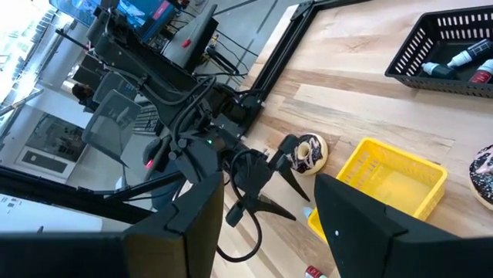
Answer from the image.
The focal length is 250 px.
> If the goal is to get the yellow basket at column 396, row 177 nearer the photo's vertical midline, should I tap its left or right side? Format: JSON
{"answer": "right"}
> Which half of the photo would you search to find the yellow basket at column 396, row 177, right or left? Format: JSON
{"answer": "right"}
